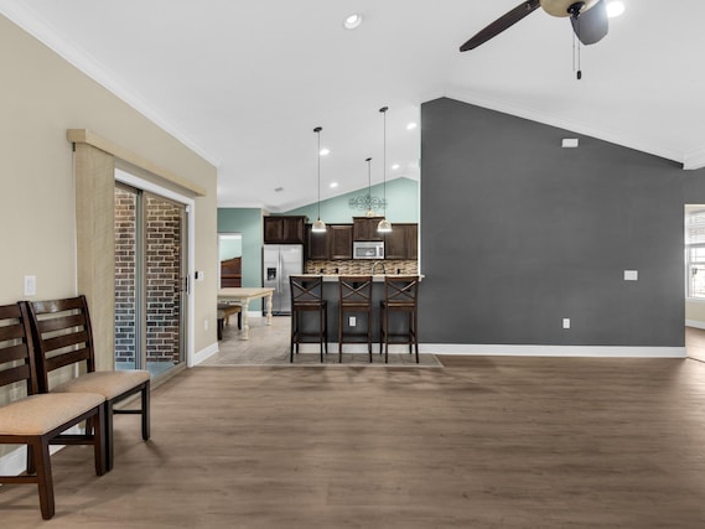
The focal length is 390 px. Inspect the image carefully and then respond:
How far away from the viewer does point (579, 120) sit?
5.01 meters

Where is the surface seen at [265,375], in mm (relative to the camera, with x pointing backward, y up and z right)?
(-4053, -1165, -910)

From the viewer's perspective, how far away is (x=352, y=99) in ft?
15.3

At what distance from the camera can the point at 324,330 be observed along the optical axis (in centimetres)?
498

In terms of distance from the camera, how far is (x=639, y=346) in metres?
5.05

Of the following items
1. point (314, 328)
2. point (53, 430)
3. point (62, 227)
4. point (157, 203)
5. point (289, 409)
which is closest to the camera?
point (53, 430)

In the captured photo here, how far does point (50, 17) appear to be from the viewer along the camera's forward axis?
88.3 inches

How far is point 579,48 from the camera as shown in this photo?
12.0ft

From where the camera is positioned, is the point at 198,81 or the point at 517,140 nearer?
the point at 198,81

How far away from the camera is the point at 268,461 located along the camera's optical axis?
2295 millimetres

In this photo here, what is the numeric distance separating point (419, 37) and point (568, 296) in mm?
3603

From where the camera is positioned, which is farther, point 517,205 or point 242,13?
point 517,205

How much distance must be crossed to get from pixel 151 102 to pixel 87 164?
3.97ft

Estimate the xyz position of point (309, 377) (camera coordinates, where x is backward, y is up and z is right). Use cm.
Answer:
(-402, -117, -45)

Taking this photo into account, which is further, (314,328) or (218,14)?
(314,328)

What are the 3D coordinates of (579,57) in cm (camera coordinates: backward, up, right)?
(-380, 199, 217)

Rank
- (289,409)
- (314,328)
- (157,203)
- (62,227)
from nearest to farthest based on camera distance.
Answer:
(62,227) → (289,409) → (157,203) → (314,328)

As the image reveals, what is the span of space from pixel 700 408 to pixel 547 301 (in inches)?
78.0

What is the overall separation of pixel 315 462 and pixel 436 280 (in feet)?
10.6

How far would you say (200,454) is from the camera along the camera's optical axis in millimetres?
2378

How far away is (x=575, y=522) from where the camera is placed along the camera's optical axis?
1800mm

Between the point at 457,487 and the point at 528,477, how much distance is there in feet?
1.39

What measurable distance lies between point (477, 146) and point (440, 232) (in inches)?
48.1
